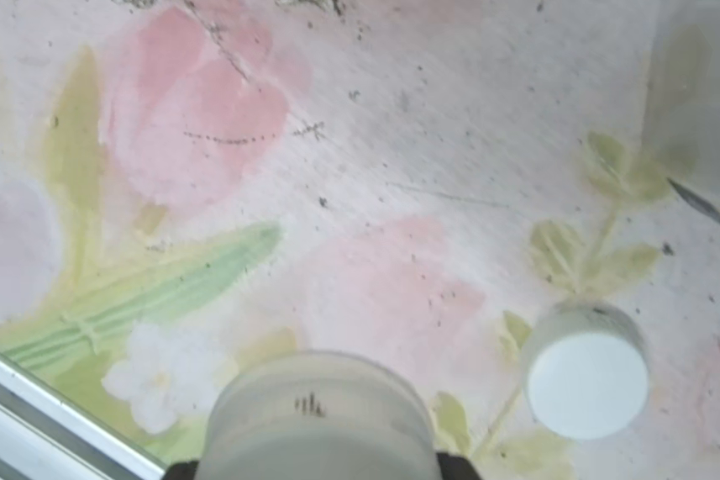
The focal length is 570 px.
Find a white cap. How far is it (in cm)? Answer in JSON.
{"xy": [585, 361], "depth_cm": 18.6}
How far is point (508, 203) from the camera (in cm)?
18.7
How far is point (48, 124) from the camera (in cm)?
19.4
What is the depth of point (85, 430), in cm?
22.5
